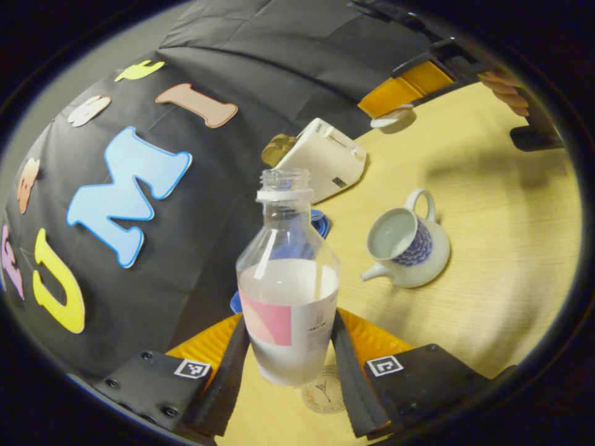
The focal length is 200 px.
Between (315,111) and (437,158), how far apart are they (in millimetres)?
530

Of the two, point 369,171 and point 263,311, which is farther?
point 369,171

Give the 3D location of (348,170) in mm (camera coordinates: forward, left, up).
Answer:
(383, -105, 122)

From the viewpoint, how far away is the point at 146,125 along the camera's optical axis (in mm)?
402

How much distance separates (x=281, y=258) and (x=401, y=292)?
0.177 meters

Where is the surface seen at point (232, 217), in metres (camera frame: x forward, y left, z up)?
(0.490, 0.166, 0.016)

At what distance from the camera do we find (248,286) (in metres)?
0.094

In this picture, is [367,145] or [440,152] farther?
[367,145]

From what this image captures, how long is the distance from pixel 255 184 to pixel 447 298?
508 mm

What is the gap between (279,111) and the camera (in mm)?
579

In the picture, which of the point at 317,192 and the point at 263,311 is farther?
the point at 317,192

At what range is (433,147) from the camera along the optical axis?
0.263m

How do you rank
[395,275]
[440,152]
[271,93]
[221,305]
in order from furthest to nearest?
[271,93]
[221,305]
[440,152]
[395,275]

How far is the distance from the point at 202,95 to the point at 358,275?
753 mm

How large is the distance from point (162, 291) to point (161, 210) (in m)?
0.236

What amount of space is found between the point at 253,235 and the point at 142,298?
0.372m

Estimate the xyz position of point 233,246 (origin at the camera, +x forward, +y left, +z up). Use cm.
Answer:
(48.3, 16.2, -6.9)

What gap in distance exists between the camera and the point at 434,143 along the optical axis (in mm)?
264

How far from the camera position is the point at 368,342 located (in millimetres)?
85

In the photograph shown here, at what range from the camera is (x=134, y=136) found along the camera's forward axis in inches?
15.12

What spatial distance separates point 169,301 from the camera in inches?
15.49

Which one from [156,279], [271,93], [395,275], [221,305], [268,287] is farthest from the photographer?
[271,93]

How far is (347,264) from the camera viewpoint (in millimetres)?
308
